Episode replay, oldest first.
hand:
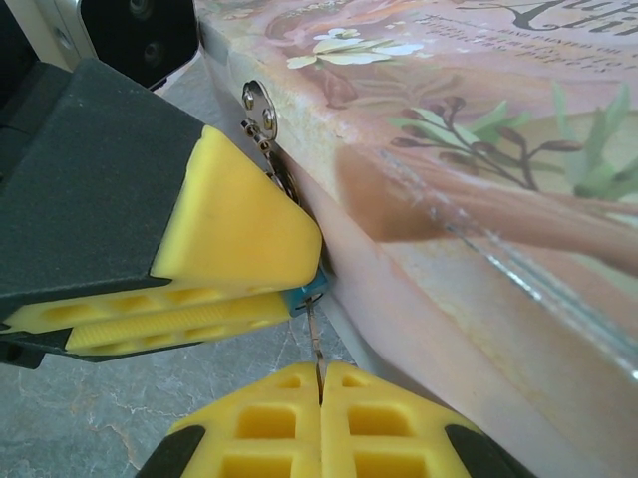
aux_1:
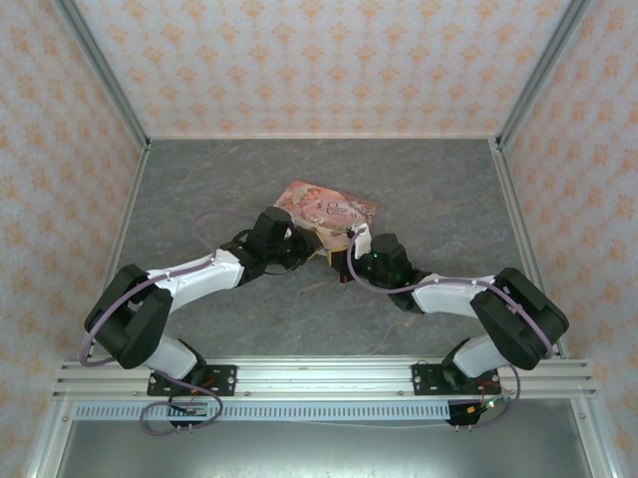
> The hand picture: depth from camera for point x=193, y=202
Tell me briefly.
That's 7.5 cm.
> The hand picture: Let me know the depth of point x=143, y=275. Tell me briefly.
It's about 6.8 cm away.
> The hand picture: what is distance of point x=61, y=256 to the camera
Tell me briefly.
It's about 6.7 cm away.
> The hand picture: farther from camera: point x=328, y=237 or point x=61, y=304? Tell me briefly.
Point x=328, y=237 sits farther back.
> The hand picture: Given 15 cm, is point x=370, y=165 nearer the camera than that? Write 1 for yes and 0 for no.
1
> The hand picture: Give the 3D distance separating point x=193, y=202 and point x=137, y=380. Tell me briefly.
About 24.1 cm, straight-line.
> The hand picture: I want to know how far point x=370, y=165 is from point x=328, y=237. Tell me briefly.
Just about 3.8 cm.
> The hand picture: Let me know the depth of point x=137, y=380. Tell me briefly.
Roughly 26.6 cm from the viewpoint.
